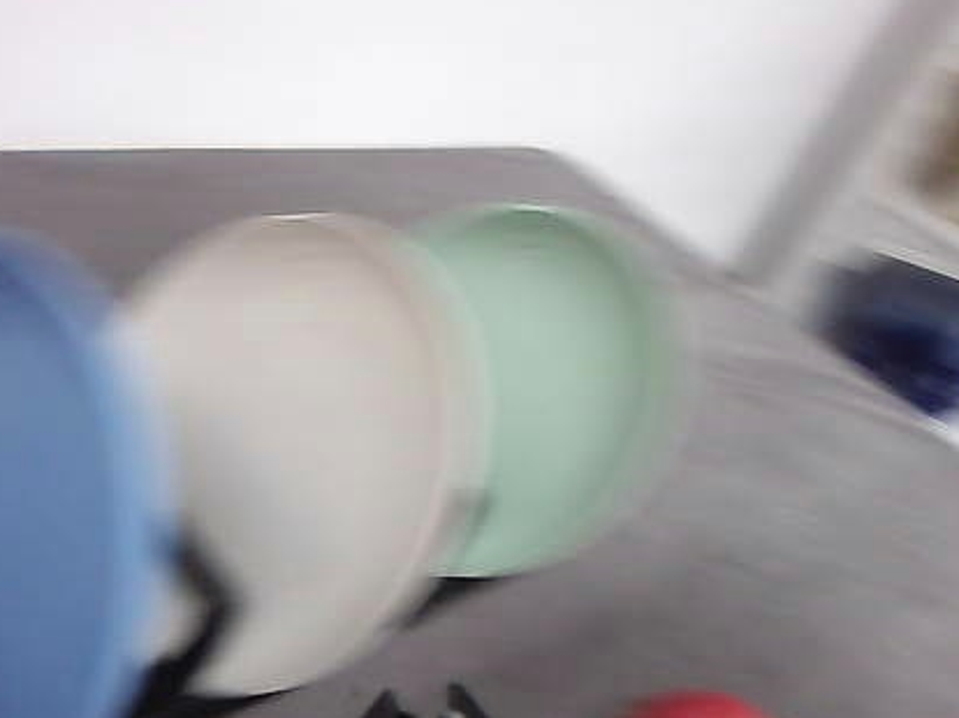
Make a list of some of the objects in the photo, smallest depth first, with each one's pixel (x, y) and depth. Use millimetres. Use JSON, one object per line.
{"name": "white plate", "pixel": [316, 381], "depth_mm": 469}
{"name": "green plate", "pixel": [582, 346], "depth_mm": 559}

